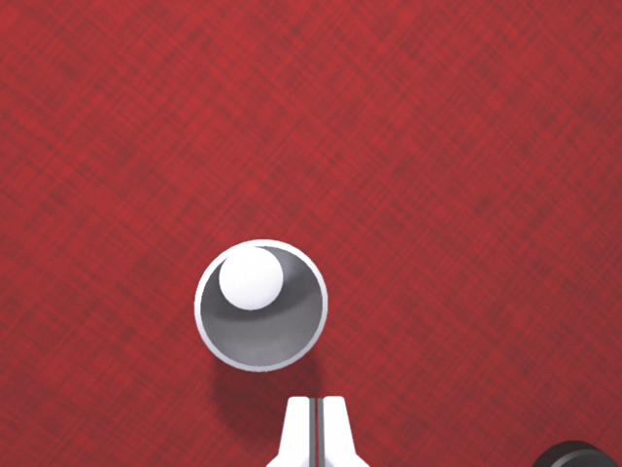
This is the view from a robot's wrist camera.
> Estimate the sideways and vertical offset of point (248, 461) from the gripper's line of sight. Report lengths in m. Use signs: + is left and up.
(0.051, -0.252)
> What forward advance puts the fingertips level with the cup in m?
0.210
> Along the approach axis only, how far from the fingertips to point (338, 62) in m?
0.310
